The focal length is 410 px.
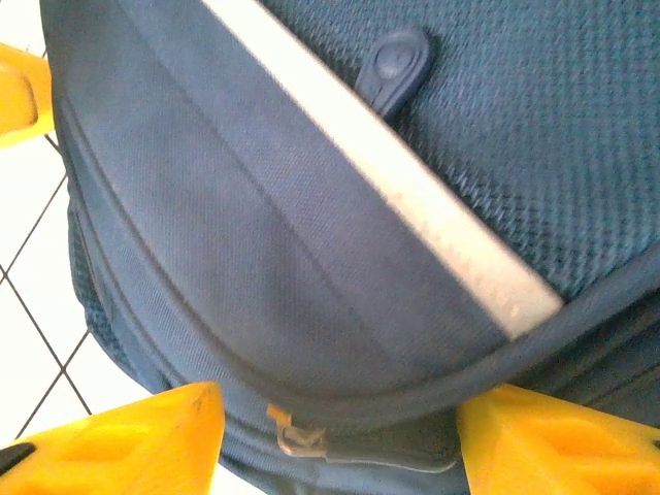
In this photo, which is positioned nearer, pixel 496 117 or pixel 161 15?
pixel 496 117

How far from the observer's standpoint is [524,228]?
0.220 feet

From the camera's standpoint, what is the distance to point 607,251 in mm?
61

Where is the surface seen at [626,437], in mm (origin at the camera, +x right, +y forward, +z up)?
(47, 64, -29)

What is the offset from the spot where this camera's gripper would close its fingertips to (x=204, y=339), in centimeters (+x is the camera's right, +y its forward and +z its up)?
(-3.1, 0.0, 1.4)

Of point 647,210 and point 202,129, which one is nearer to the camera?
point 647,210

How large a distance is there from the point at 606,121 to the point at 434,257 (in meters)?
0.04

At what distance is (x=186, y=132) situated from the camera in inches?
4.06

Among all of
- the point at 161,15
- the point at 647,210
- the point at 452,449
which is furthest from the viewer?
the point at 161,15

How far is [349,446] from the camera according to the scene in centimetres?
8.5

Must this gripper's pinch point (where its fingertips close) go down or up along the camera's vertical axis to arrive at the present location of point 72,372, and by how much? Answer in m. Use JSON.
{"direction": "down", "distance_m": 0.043}

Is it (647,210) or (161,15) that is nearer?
(647,210)

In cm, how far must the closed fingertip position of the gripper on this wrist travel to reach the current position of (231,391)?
2.5

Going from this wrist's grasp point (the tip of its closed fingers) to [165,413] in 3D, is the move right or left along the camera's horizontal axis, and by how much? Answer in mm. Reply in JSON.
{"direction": "left", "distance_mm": 32}

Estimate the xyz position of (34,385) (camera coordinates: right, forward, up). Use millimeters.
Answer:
(-200, 273, -90)

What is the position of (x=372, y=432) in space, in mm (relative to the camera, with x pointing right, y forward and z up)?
(9, 83, -37)

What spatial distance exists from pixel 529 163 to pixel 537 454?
4.6 centimetres

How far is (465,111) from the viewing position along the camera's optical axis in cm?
7.3

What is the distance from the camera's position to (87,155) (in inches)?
4.73

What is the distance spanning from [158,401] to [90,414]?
0.713 feet

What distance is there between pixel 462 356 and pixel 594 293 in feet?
0.07

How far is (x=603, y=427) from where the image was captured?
0.220 feet

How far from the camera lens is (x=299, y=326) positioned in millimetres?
82

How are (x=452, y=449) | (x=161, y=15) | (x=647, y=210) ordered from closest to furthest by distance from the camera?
(x=647, y=210) < (x=452, y=449) < (x=161, y=15)

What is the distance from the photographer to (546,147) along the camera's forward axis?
6.7 cm

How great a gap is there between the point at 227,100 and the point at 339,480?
0.10 m

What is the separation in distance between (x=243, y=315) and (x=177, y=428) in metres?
0.03
